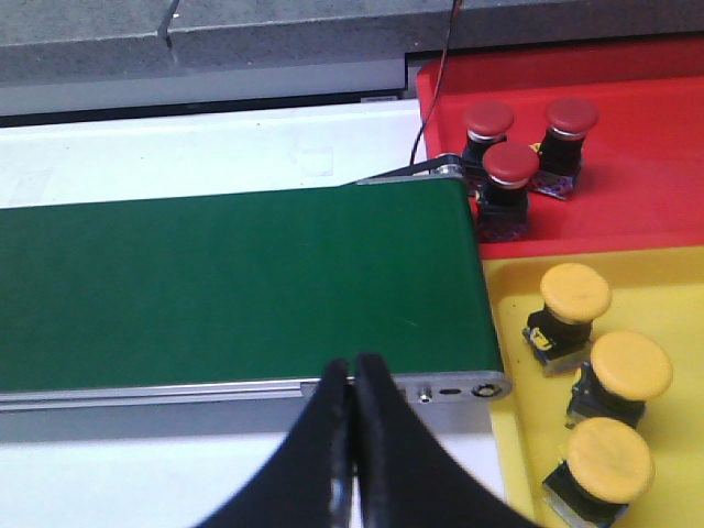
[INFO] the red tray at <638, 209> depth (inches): 17.2
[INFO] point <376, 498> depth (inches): 2.7
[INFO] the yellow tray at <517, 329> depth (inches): 15.0
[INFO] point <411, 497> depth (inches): 2.6
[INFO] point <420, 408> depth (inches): 14.0
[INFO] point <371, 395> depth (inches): 3.7
